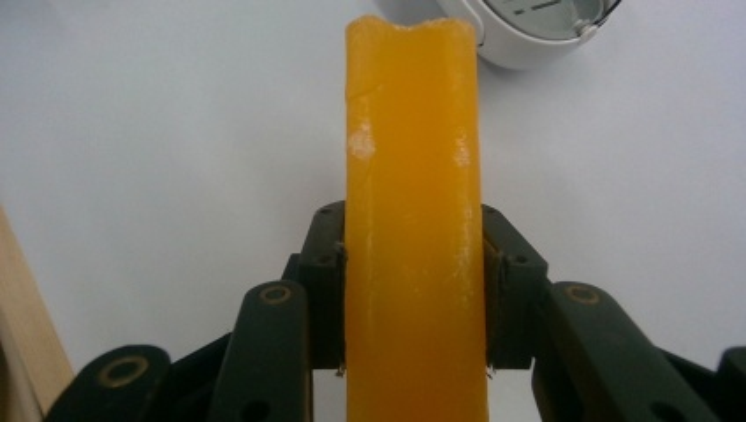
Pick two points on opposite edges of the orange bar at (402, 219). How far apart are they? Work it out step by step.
True size ≈ 2.9 cm
Edges: (346, 221), (481, 218)
Apparent size = √((481 - 346)² + (221 - 218)²) = 135 px
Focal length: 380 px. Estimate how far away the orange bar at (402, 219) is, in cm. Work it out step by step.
Distance = focal length × true size / apparent size = 380 × 2.9 / 135 = 8.2 cm
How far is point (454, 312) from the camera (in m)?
0.08
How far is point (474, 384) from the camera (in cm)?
7.8
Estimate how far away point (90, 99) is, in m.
0.21
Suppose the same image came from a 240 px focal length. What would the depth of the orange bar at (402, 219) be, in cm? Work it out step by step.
Distance = focal length × true size / apparent size = 240 × 2.9 / 135 = 5.2 cm
